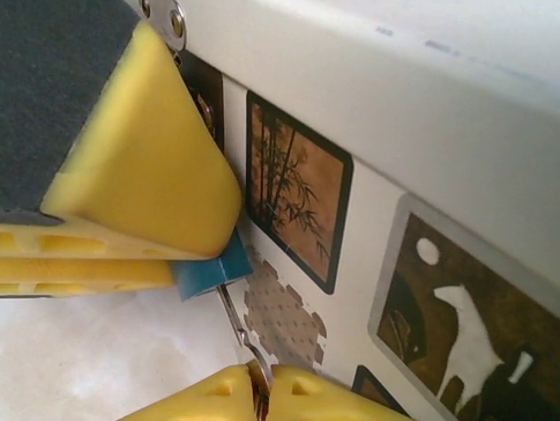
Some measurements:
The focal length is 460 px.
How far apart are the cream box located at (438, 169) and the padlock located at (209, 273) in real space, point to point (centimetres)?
~5.4 cm.

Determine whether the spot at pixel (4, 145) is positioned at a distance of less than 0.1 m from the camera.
Yes.

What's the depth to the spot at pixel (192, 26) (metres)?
~0.082 m.

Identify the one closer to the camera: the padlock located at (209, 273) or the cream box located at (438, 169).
The cream box.

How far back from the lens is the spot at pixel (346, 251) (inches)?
~2.7 in.

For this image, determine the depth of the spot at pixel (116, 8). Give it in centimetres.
~6.9 cm.

